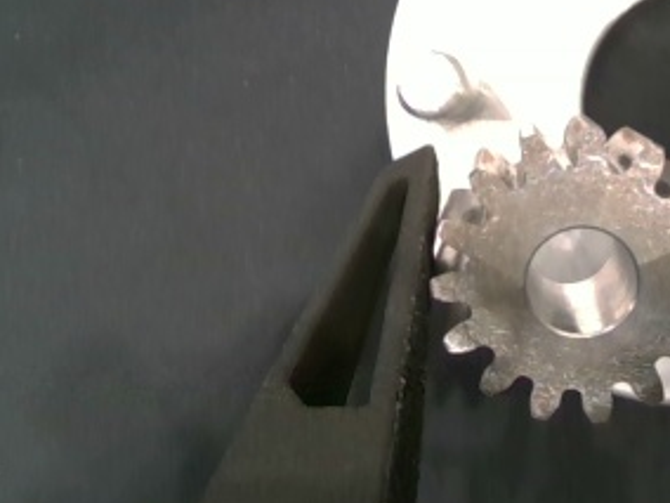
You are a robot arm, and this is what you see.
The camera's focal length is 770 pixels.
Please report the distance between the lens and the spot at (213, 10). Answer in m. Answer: 0.195 m, roughly.
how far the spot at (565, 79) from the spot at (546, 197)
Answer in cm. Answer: Estimated: 8.1 cm.
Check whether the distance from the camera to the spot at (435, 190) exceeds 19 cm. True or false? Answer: false
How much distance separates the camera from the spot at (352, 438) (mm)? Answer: 74 mm from the camera.
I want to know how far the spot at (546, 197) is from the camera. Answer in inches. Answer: 3.7 in.
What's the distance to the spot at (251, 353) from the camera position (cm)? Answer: Looks like 20.8 cm.
